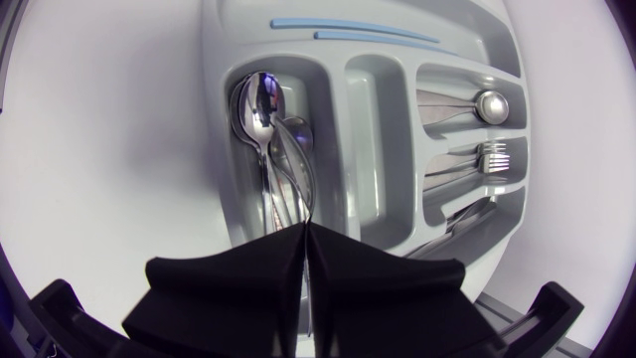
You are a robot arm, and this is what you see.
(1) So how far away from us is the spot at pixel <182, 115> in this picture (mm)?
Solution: ~129 mm.
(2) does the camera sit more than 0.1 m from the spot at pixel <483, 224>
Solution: Yes.
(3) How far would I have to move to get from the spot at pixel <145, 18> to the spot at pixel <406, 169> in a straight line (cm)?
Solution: ~22.2 cm.
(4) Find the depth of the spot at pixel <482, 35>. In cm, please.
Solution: ~22.0 cm.
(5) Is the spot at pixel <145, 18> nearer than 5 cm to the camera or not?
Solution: No.
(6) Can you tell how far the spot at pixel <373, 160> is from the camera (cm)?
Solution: ~16.4 cm.
